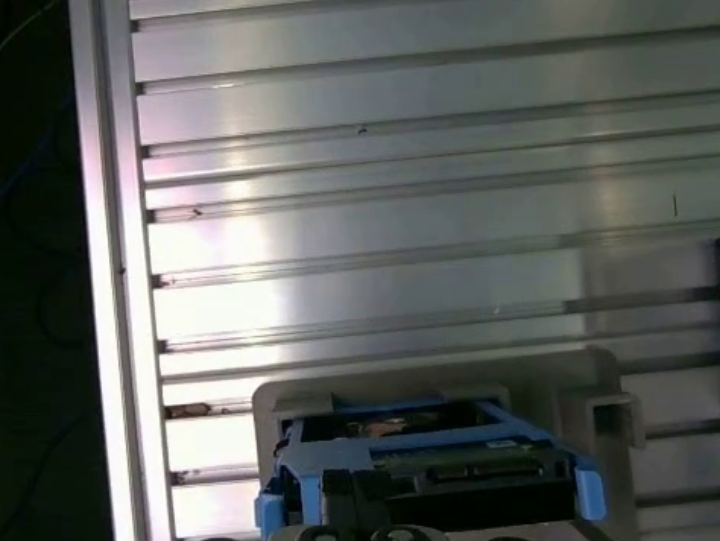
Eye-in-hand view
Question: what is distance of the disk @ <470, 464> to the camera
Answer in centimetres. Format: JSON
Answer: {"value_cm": 21.9}

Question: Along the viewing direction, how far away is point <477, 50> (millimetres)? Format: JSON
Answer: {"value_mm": 376}

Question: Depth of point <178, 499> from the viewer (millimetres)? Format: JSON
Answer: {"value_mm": 357}

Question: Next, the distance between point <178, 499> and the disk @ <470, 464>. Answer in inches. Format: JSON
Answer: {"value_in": 8.4}

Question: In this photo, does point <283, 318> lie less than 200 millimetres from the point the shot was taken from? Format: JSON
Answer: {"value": false}

